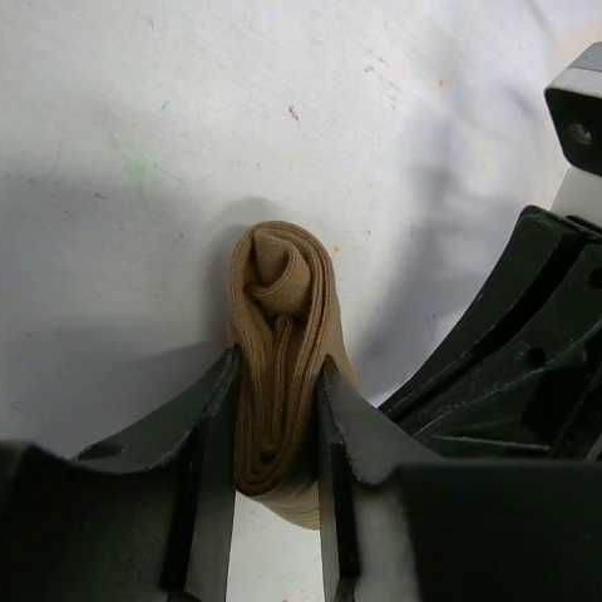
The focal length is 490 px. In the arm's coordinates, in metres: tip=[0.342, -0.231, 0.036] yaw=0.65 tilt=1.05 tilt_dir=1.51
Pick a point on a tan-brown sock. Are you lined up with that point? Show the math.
Tan-brown sock: at (286, 319)
Where the gripper would land if lowered vertically: (227, 348)
Offset right in the image ≈ -0.001 m
Offset up in the image ≈ 0.014 m
Image right, in the arm's axes = (cos(yaw), sin(yaw)) = (cos(0.65), sin(0.65)) = (0.796, 0.605)
Image up, in the arm's axes = (-sin(yaw), cos(yaw)) = (-0.605, 0.796)
Move = offset right × image right + offset up × image up = -0.001 × (0.796, 0.605) + 0.014 × (-0.605, 0.796) = (-0.009, 0.011) m
Goal = tip + move = (0.342, -0.231) + (-0.009, 0.011) = (0.333, -0.220) m
Length of the move = √((-0.009)² + 0.011²) = 0.014 m
Lined up (within 0.02 m)? 0.014 < 0.02, so yes
